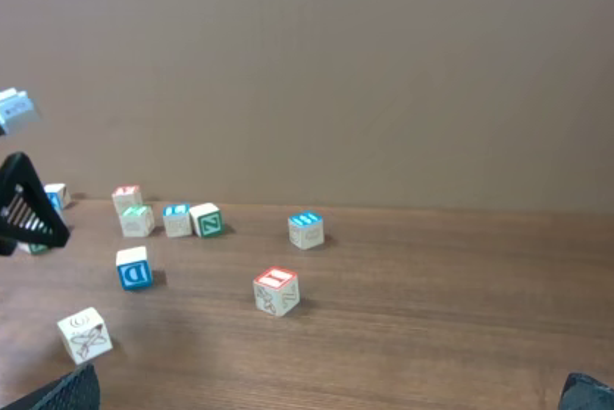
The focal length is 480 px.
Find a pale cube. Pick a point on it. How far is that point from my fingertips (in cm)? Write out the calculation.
Where the fingertips would meet: pixel (328, 395), depth ~ 9.5 cm
Pale cube: pixel (87, 340), depth ~ 37.8 cm
Ahead = object depth - fingertip depth = 37.8 - 9.5 = 28.3 cm
Right of the fingertips ~ -19.3 cm
Down from the fingertips ~ 6.1 cm
Distance = sqrt(ahead**2 + right**2 + down**2) = sqrt(28.3**2 + (-19.3)**2 + 6.1**2) = 34.8 cm
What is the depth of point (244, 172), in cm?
65.3
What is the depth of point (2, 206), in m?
0.322
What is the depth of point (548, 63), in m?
0.515
